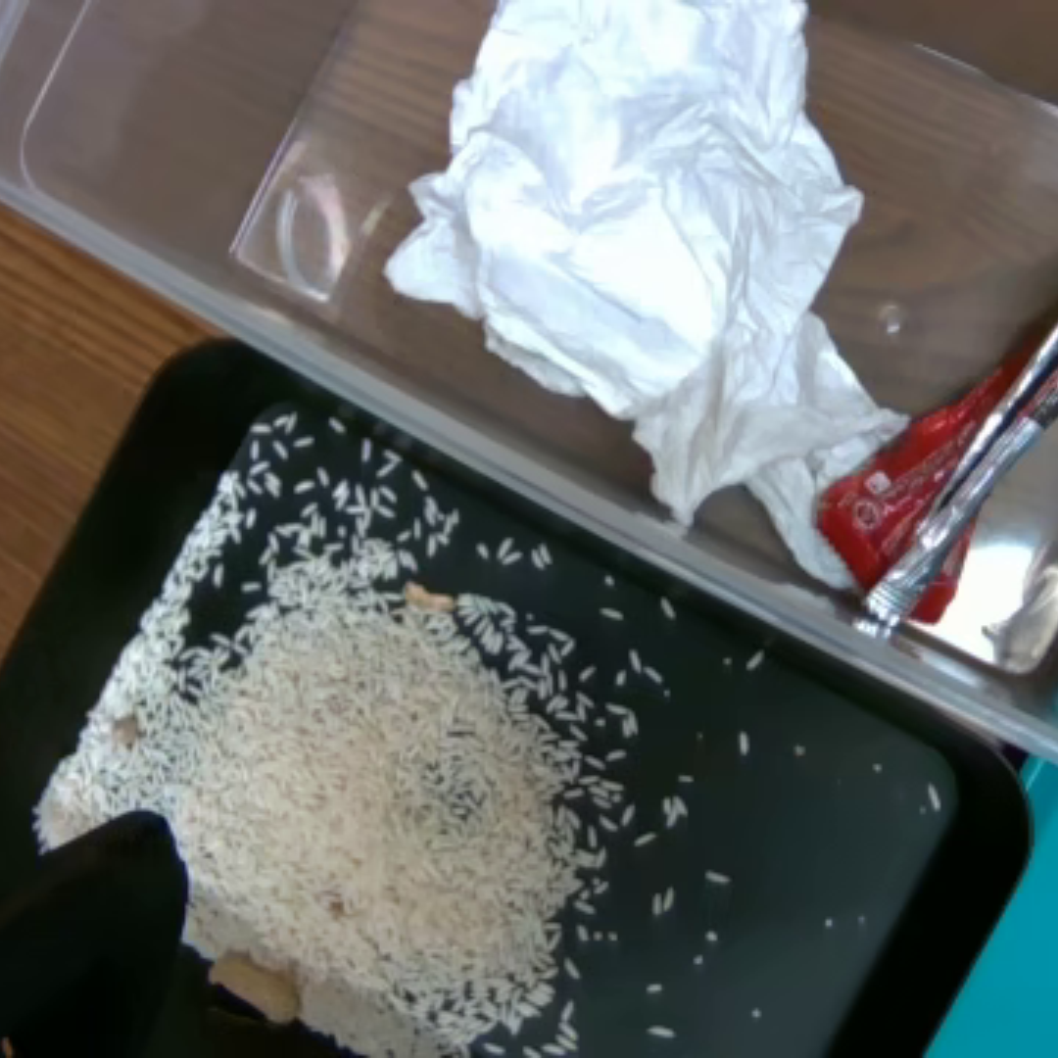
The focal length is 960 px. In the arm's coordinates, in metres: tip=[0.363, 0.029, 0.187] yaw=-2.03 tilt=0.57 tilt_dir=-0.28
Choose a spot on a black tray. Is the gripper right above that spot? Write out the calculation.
Black tray: at (812, 824)
Spot straight below the gripper: (714, 709)
Gap right in the picture ~ 0.028 m
Gap up in the picture ~ -0.033 m
Picture right, in the arm's axes = (cos(yaw), sin(yaw)) = (cos(-2.03), sin(-2.03)) = (-0.443, -0.896)
Picture up, in the arm's axes = (-sin(yaw), cos(yaw)) = (0.896, -0.443)
Move = gap right * picture right + gap up * picture up = 0.028 * (-0.443, -0.896) + (-0.033) * (0.896, -0.443) = (-0.042, -0.010) m
Goal = tip + move = (0.363, 0.029) + (-0.042, -0.010) = (0.321, 0.019) m
Length of the move = sqrt((-0.042)**2 + (-0.010)**2) = 0.043 m
Lined up (within 0.02 m)? 0.043 >= 0.02, so no
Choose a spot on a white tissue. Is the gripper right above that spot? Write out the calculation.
White tissue: at (636, 207)
Spot straight below the gripper: (714, 709)
Gap right in the picture ~ -0.020 m
Gap up in the picture ~ 0.142 m
Picture right, in the arm's axes = (cos(yaw), sin(yaw)) = (cos(-2.03), sin(-2.03)) = (-0.443, -0.896)
Picture up, in the arm's axes = (-sin(yaw), cos(yaw)) = (0.896, -0.443)
Move = gap right * picture right + gap up * picture up = -0.020 * (-0.443, -0.896) + 0.142 * (0.896, -0.443) = (0.136, -0.045) m
Goal = tip + move = (0.363, 0.029) + (0.136, -0.045) = (0.499, -0.016) m
Length of the move = sqrt(0.136**2 + (-0.045)**2) = 0.143 m
Lined up (within 0.02 m)? 0.143 >= 0.02, so no
